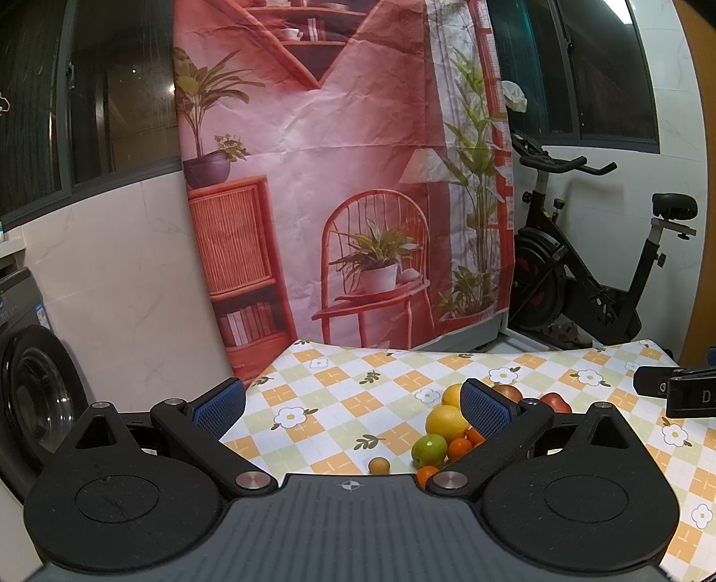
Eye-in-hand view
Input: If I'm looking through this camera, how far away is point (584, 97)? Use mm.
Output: The depth is 1155mm.
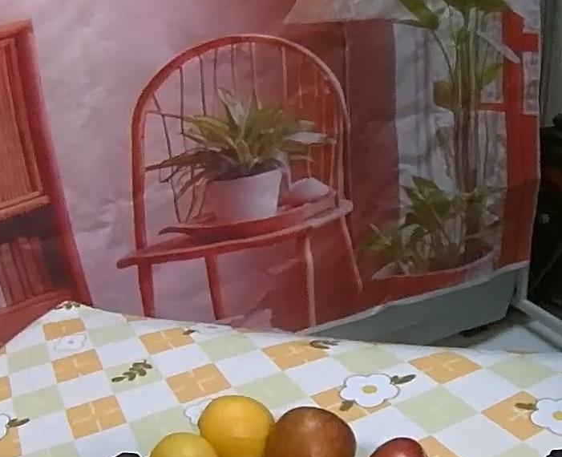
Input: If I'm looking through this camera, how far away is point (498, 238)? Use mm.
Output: The depth is 1357mm.
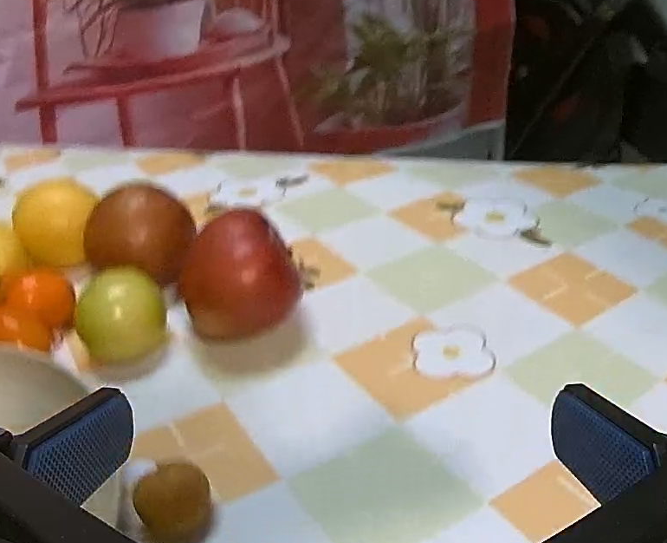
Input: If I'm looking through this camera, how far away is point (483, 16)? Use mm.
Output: The depth is 1207mm.
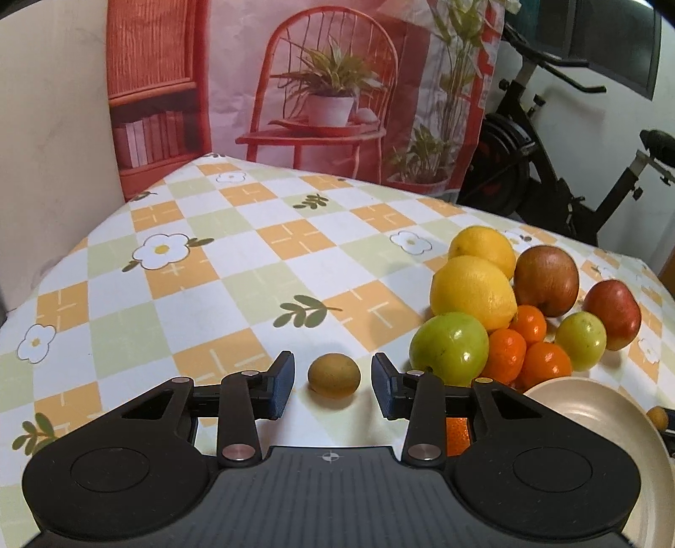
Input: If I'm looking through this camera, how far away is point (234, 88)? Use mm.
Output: The depth is 568mm.
